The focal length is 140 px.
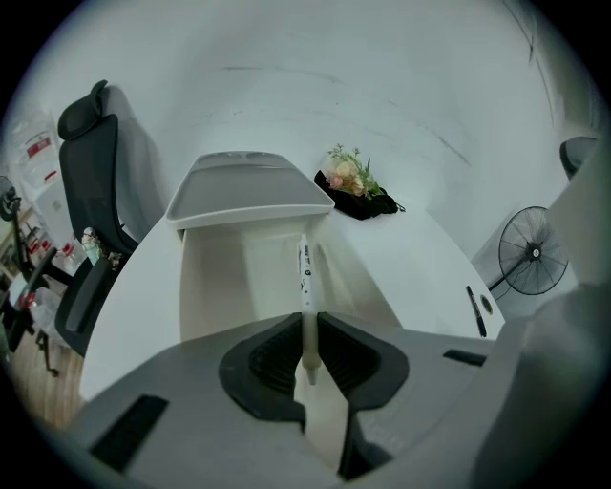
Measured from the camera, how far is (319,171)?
410 mm

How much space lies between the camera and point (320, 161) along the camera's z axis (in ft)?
1.421

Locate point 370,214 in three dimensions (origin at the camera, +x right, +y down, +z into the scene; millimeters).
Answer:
(163, -75, 352)

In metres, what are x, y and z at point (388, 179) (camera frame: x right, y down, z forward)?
(0.307, -0.245, 0.484)

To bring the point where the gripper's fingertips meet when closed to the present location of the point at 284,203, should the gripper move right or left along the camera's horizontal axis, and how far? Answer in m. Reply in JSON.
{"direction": "left", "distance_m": 0.035}

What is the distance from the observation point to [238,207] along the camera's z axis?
0.462 feet

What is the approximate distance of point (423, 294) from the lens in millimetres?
237

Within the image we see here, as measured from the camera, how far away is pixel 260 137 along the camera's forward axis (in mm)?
363

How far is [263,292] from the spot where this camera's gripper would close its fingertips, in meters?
0.089

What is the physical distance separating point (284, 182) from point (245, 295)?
0.551 feet

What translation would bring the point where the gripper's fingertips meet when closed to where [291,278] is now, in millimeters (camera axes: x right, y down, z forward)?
(-30, -5, 83)

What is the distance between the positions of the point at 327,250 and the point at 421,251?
1.035ft

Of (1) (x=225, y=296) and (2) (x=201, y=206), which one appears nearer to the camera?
(2) (x=201, y=206)

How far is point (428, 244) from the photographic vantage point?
373 mm

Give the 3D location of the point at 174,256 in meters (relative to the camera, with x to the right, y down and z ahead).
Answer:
(-0.207, 0.021, 0.177)

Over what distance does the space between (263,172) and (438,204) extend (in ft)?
2.697

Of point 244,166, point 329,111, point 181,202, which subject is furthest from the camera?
point 329,111

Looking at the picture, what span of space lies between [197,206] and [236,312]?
12.6 centimetres

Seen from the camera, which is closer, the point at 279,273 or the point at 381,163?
the point at 279,273

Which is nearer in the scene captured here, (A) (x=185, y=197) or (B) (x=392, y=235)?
(A) (x=185, y=197)

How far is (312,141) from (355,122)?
146mm

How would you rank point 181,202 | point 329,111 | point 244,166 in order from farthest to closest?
point 329,111, point 244,166, point 181,202

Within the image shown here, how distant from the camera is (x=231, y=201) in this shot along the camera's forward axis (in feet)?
0.481

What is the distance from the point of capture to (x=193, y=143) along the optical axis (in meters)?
0.336

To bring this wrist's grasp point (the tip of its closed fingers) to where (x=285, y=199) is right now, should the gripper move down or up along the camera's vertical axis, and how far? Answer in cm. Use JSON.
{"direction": "up", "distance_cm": 10.8}

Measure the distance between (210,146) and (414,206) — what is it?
84.3cm

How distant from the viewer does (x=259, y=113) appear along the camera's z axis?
1.034 ft
